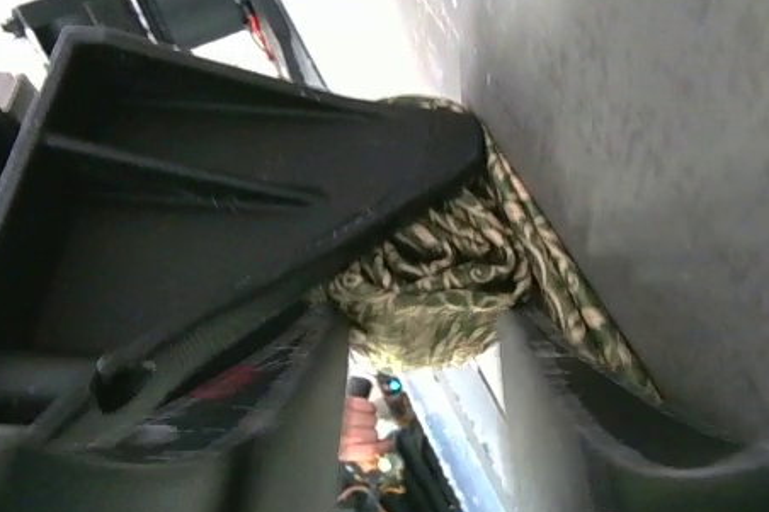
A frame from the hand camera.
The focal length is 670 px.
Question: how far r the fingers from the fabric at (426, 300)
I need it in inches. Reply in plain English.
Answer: 0.7 in in a straight line.

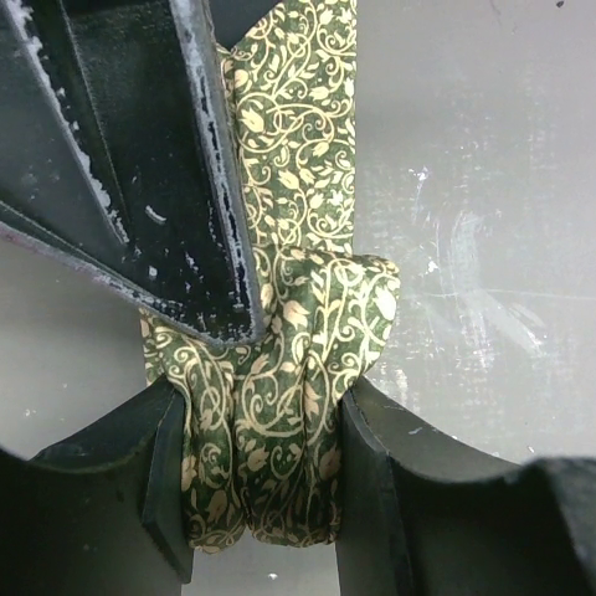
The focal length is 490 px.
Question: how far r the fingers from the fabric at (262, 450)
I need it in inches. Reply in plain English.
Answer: 1.7 in in a straight line.

